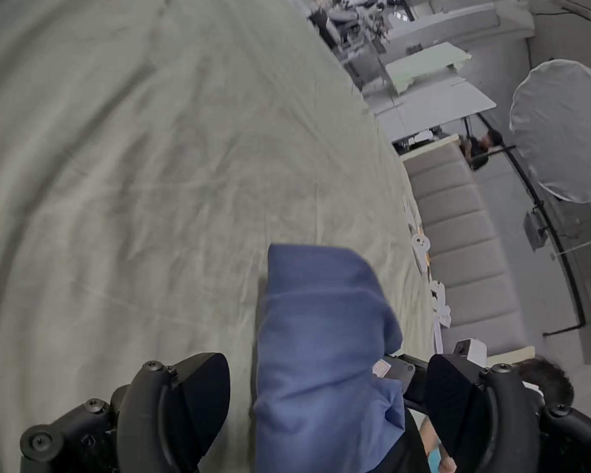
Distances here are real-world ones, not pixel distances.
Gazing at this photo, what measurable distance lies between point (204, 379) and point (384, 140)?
1121 millimetres

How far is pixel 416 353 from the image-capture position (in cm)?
43.1

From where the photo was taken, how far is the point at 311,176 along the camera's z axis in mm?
275

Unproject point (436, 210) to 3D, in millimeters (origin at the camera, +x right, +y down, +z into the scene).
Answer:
(666, -131, 1011)

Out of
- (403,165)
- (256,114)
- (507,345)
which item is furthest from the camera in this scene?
(403,165)

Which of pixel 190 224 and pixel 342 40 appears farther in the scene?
pixel 342 40

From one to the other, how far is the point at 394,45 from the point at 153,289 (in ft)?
20.127

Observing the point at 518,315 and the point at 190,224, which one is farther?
the point at 518,315

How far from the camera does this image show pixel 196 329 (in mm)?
112

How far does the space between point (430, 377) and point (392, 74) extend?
176.95 inches

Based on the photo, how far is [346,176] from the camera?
1.249 feet

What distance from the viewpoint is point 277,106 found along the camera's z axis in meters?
0.258

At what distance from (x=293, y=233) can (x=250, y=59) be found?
22.0 cm

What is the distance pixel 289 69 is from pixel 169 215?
336 millimetres

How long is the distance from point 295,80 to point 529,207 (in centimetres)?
734.3

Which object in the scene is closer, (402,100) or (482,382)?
(482,382)

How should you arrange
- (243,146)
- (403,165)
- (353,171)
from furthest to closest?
(403,165)
(353,171)
(243,146)

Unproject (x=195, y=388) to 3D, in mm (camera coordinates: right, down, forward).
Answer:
(-39, 54, 73)

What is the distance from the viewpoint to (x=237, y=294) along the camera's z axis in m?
0.142

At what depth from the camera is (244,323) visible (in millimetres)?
138

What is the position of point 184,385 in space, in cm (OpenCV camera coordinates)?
(-4.0, 5.0, 6.7)

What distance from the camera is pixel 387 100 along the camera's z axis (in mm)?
3358

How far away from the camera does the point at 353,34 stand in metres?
3.251
